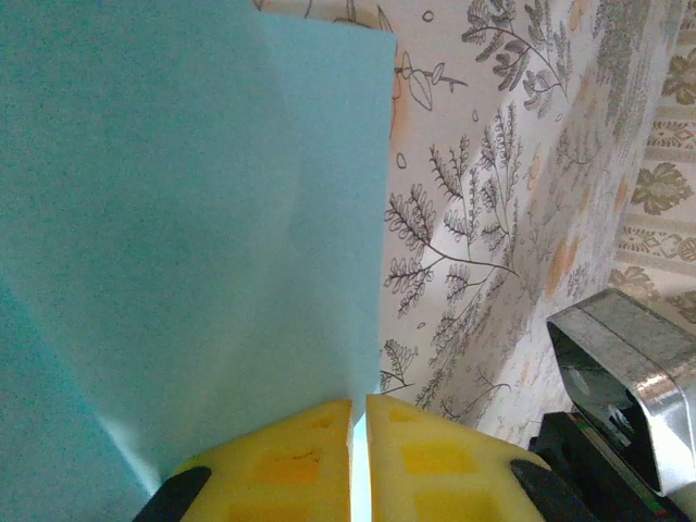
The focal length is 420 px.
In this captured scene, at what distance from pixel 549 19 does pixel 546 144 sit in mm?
49

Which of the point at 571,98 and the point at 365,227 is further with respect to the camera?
the point at 571,98

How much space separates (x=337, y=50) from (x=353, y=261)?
0.037 m

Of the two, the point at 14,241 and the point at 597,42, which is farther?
the point at 597,42

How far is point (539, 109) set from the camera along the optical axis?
15.9 centimetres

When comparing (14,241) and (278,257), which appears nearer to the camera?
(14,241)

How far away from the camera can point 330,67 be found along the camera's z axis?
0.065m

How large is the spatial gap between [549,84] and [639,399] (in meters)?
0.117

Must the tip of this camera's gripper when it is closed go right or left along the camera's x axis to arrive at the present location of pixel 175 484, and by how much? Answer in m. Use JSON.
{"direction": "left", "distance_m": 0.027}

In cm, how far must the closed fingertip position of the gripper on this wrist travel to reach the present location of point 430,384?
5.2

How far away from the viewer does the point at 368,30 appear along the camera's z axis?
0.073 meters

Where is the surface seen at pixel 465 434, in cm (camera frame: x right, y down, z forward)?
(1.9, 2.9, 7.2)

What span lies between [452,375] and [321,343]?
0.091 m

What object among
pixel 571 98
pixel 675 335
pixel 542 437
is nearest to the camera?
pixel 675 335

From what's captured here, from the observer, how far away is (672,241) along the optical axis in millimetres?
555

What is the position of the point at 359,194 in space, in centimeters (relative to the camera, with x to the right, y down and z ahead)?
(0.1, -1.3, 7.9)

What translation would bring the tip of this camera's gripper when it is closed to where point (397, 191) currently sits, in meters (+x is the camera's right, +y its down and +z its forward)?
(0.008, -0.050, 0.001)

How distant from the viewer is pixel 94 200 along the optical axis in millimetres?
45

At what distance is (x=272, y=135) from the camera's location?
60 millimetres

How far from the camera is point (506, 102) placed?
0.132m

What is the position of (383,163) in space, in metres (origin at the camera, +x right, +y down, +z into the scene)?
(0.006, -0.019, 0.083)

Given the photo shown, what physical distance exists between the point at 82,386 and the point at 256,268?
27 mm

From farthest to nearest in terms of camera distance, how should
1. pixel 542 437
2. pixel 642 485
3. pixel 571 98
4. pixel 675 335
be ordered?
pixel 571 98, pixel 542 437, pixel 642 485, pixel 675 335

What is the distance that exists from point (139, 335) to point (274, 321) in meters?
0.022

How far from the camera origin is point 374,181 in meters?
0.082

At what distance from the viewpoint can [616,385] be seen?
0.386 feet

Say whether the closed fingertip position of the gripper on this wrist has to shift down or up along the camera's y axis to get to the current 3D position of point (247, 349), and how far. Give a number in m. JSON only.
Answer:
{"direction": "up", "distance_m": 0.020}
